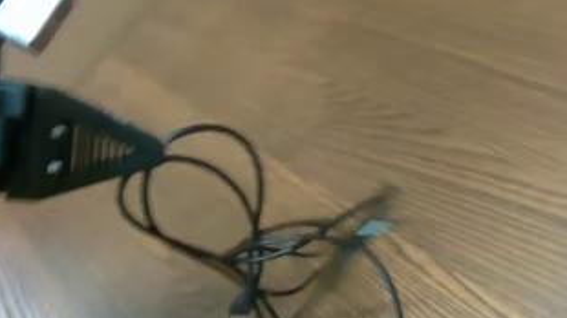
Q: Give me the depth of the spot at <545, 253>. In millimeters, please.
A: Approximately 483 mm.
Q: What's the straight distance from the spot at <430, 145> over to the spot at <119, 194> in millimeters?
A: Approximately 422 mm.
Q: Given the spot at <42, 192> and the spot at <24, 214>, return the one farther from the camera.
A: The spot at <24, 214>.
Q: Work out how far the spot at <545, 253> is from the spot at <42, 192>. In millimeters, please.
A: Approximately 385 mm.
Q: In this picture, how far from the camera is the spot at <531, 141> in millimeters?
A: Approximately 548 mm.
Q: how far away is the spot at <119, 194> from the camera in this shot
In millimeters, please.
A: Approximately 813 mm.
